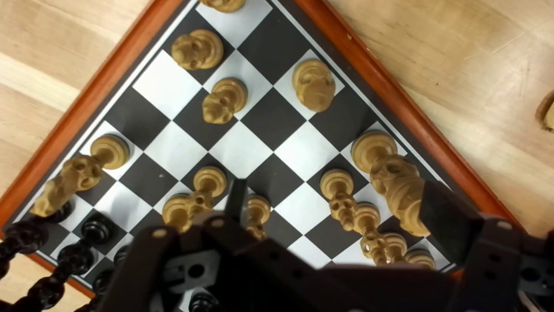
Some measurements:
Question: Tell me how far it is between the chessboard at <380, 73> and the point at <102, 110>.
Answer: 8.9 in.

Question: the camera and the chessboard at <380, 73> more than 5 in apart? Yes or no?
Answer: Yes.

Question: What's the distance between the point at <128, 79> and the small pawn at <337, 190>?
Answer: 7.5 in.

Question: please estimate depth for the small pawn at <337, 190>
Answer: 10.2 in.

